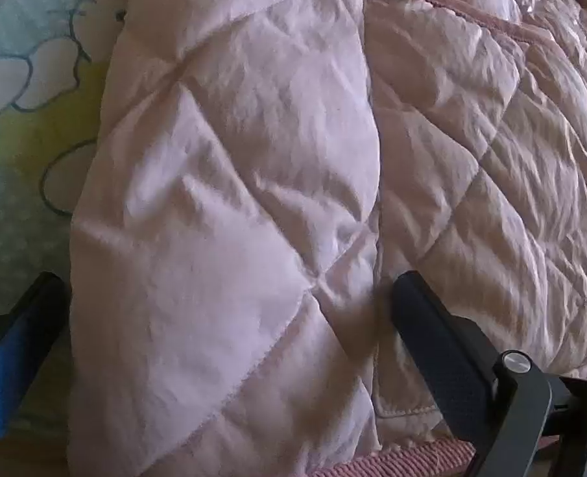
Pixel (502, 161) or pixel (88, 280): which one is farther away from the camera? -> The farther one is pixel (502, 161).
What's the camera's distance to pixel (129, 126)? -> The depth is 89 millimetres.
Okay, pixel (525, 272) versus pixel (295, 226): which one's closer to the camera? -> Pixel (295, 226), it seems.
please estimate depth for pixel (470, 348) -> 82 millimetres or so.
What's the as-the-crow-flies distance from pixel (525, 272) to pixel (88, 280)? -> About 126 millimetres, straight-line.
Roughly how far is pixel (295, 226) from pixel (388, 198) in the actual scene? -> Somewhere around 35 millimetres.
